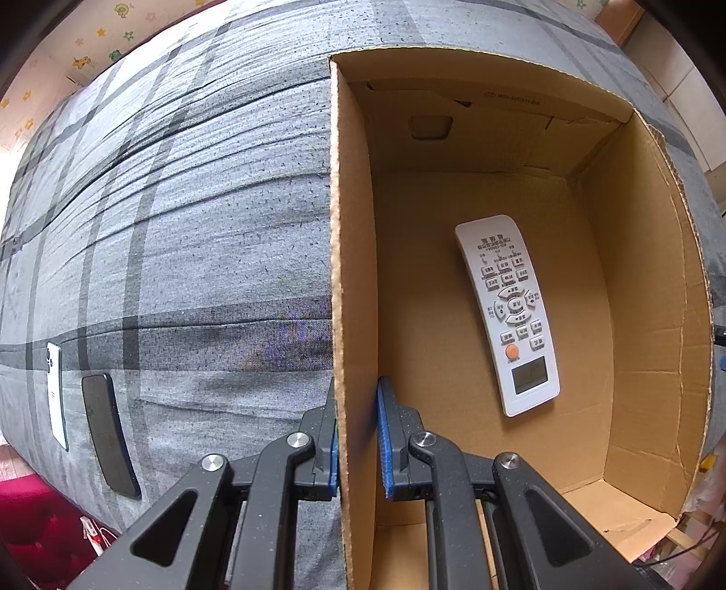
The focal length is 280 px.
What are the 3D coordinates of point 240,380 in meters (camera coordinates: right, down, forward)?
(-0.091, 0.052, 0.196)

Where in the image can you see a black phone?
(111, 436)

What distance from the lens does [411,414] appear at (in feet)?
0.304

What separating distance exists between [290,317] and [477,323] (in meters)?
0.134

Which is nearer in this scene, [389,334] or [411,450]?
[411,450]

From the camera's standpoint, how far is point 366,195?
0.122 meters

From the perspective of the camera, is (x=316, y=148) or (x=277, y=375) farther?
(x=316, y=148)

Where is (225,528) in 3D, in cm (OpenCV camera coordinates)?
(-3.5, 5.7, 5.1)

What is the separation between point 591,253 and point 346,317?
23.3 centimetres

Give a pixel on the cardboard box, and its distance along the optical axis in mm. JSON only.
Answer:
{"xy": [356, 272], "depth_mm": 100}

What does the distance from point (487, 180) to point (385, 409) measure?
7.90 inches

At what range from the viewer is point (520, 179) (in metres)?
0.192

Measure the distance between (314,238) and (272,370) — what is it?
0.342ft

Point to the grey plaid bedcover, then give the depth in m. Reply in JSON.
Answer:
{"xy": [191, 236], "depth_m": 0.220}

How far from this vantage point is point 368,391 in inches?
4.11

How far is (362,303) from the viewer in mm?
106

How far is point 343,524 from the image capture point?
74mm

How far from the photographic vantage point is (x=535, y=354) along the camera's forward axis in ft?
0.520

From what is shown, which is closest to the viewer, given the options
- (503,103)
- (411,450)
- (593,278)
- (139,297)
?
(411,450)

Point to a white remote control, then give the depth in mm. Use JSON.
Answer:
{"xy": [511, 313], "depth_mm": 162}

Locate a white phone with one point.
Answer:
(57, 395)

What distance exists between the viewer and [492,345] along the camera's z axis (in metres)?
0.162
